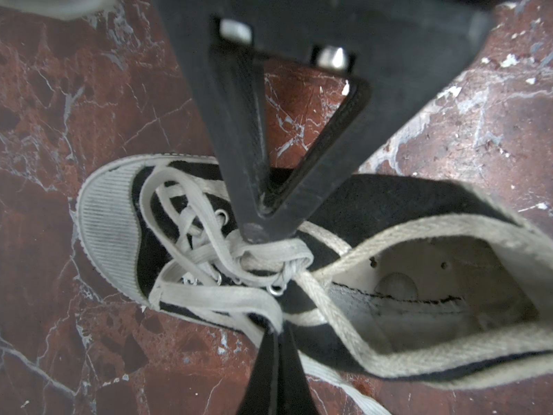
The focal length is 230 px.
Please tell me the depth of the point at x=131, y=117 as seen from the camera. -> 167 millimetres.
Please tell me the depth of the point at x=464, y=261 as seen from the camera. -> 115 millimetres.
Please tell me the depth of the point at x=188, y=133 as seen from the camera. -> 162 millimetres.
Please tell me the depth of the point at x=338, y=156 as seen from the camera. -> 61 millimetres.
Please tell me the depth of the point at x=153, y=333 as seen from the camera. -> 184 millimetres.
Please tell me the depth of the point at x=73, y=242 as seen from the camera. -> 187 millimetres.
